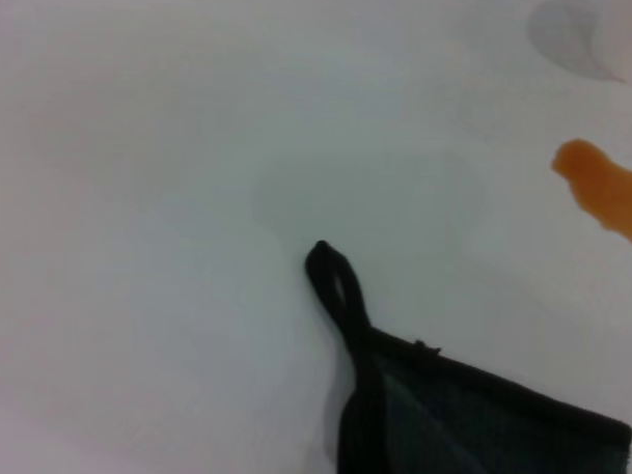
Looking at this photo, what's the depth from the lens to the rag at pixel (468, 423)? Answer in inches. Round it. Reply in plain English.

Depth: 8 inches.

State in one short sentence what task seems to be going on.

The robot or gripper may be about to pick up or move a dark cloth on a white surface.

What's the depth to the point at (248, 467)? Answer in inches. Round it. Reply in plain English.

8 inches, roughly.

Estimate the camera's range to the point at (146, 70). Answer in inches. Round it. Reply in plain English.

It's 13 inches away.

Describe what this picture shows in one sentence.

A blurry view of a pale surface shows a dark cloth-like item with a hanging loop at the bottom, part of an orange object at the right edge, and something pale in the upper right corner.

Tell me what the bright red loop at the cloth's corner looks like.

The loop is black, not red.

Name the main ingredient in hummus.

Chickpeas

